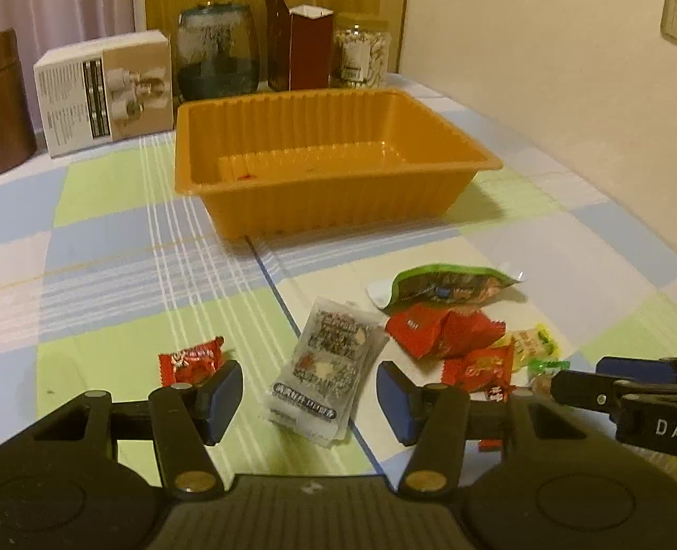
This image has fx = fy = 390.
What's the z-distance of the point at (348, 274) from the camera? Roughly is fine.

0.29 m.

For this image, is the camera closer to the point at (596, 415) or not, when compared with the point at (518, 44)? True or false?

True.

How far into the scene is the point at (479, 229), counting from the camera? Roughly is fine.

0.35 m.

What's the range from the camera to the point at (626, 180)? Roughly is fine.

0.41 m.

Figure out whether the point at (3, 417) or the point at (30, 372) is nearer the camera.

The point at (3, 417).

